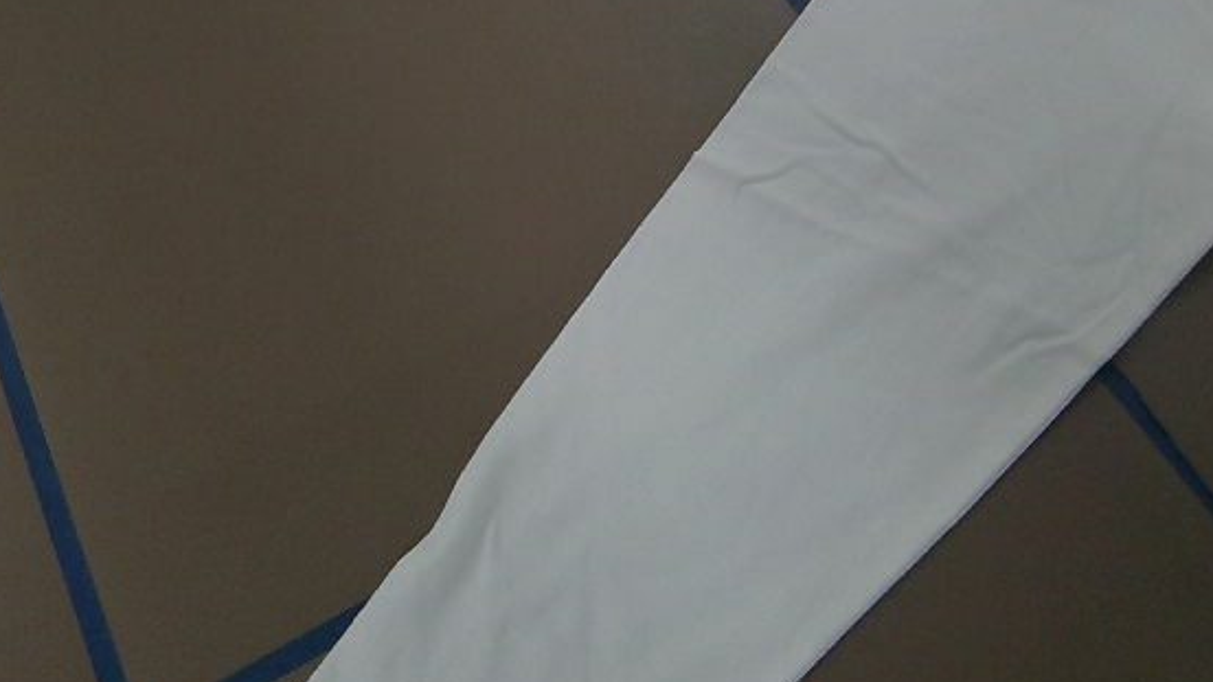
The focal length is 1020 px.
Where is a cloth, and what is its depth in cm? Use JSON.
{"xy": [985, 150], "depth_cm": 46.0}
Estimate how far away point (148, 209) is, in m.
0.470
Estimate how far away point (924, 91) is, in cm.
47.4
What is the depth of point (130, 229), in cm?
46.6
